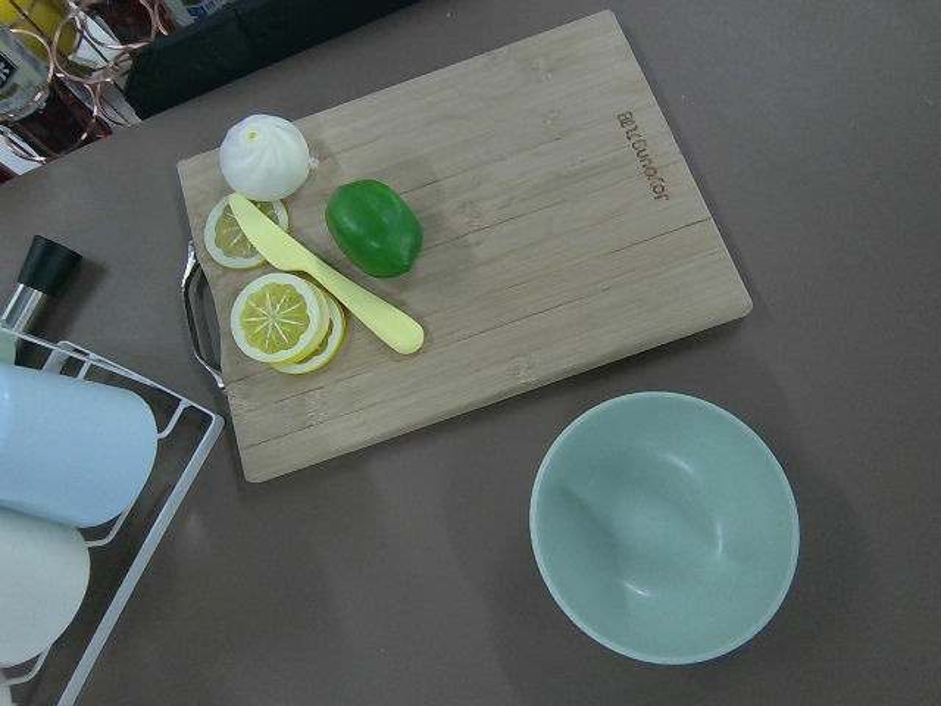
Operator: Set the gripper width for the bowl at (665, 533): how wide is it? Tell me briefly.
Robot: Close to 13.2 centimetres.
